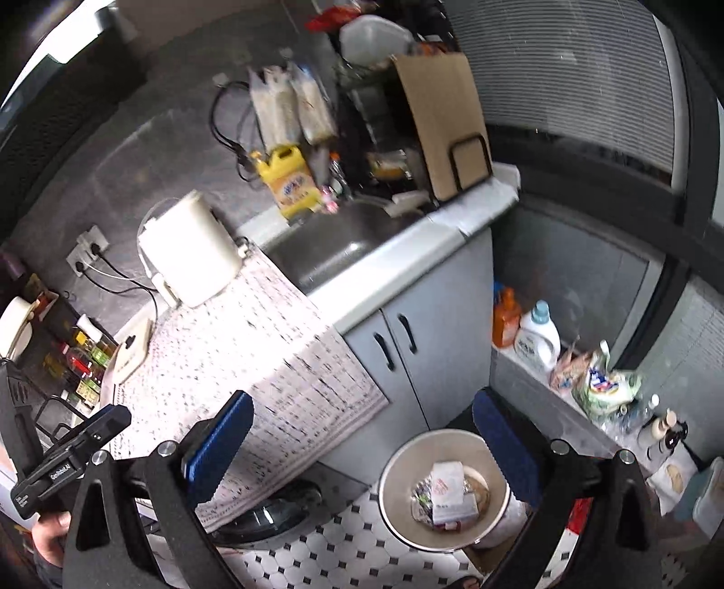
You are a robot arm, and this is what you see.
Prompt: So how far away from us is the spot at (419,463) in this picture, in m? Reply in plain English.
Response: About 0.520 metres.

Prompt: Where along the depth axis is the spot at (382,336), counting from the camera, in m? Reply in plain English.
Response: Depth: 0.542 metres.

Prompt: Could you estimate how far the spot at (350,466) is from the camera, in m? Reply in plain English.
Response: Roughly 0.774 metres.

Prompt: How do the spot at (406,324) and the spot at (251,142) compare, which is closer to the camera? Reply in plain English.
Response: the spot at (406,324)

